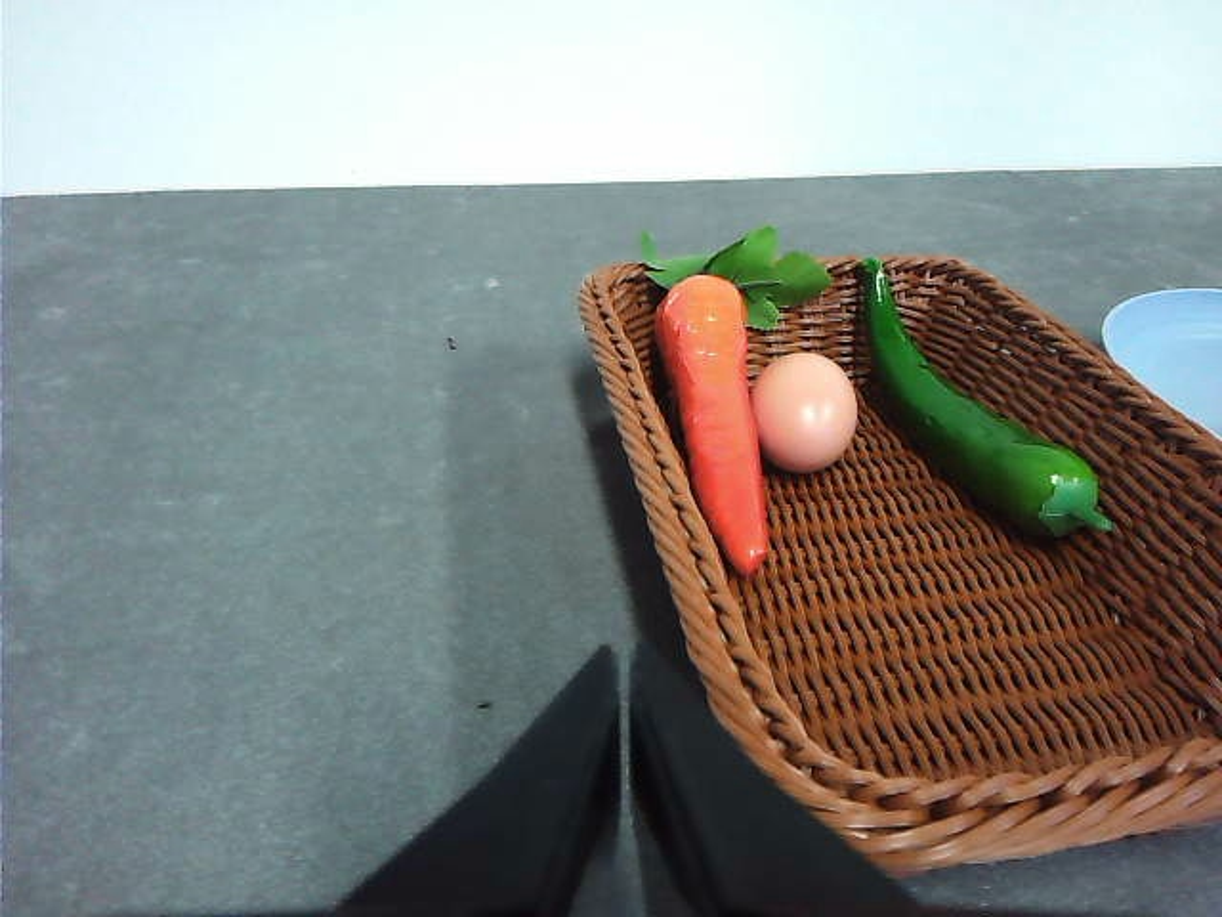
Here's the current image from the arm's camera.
Query: Estimate the true distance between the carrot at [716, 409] and the green pepper at [974, 430].
Result: 10.2 centimeters
Query: Is the egg more than 7.6 centimeters in width? Write 1 for yes and 0 for no.
Result: 0
Query: Measure how far the basket at [917, 669] and the egg at [802, 409] are from each other.
Result: 10.9 centimeters
